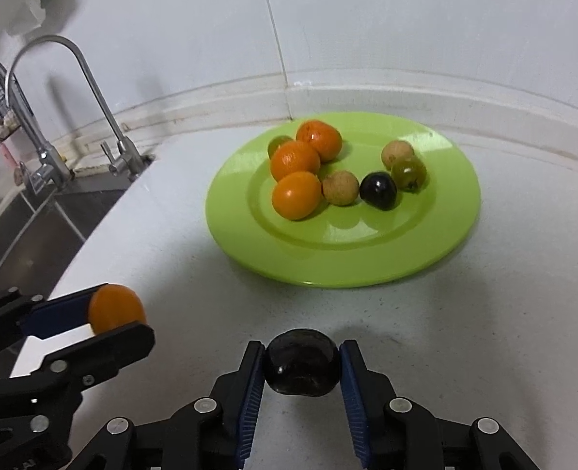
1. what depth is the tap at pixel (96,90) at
29.9 cm
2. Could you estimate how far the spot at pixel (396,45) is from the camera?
25.6 cm
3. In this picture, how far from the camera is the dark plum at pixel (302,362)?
10.0 cm
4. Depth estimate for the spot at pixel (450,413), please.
11.3 cm
